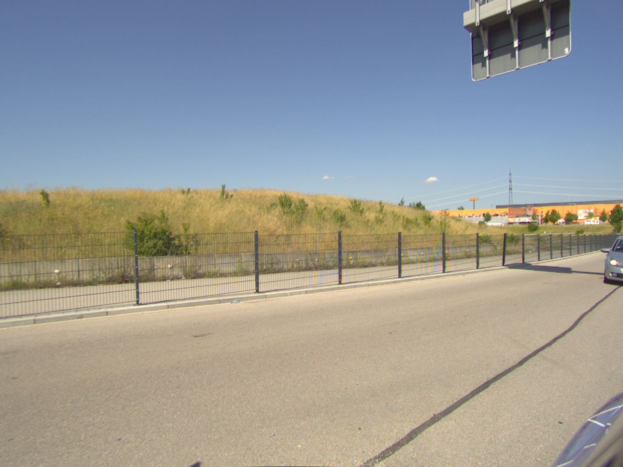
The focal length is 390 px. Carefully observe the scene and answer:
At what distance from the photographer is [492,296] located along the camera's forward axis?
8.99 m

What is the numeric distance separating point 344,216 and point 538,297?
60.8 ft

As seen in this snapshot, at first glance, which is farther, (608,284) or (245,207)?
(245,207)

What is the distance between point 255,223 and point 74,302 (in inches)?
562

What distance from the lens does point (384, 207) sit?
37.6 meters

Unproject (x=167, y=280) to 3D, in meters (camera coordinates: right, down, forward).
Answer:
(-4.35, 1.35, 11.47)

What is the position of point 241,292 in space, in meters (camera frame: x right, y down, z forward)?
(-1.52, 1.23, 8.33)

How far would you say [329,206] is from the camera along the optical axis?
29.2 meters

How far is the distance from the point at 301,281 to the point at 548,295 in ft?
19.9

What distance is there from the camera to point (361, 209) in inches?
1274

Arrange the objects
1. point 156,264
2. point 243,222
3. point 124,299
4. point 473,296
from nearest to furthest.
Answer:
point 124,299 → point 473,296 → point 156,264 → point 243,222

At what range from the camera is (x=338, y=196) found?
1609 inches

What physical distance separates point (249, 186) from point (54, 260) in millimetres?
24073

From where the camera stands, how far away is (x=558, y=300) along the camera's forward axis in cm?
868

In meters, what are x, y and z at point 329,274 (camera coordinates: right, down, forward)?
(0.59, 1.35, 13.29)

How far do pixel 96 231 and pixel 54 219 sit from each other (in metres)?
1.97

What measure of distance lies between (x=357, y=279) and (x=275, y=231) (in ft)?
30.8

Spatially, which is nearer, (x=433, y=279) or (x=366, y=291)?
(x=366, y=291)

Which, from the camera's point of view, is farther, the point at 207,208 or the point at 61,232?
the point at 207,208

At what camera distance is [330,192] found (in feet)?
141

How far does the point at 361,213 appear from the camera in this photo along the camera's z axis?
32.4m

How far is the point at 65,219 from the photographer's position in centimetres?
1560

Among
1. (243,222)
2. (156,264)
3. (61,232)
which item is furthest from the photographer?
(243,222)
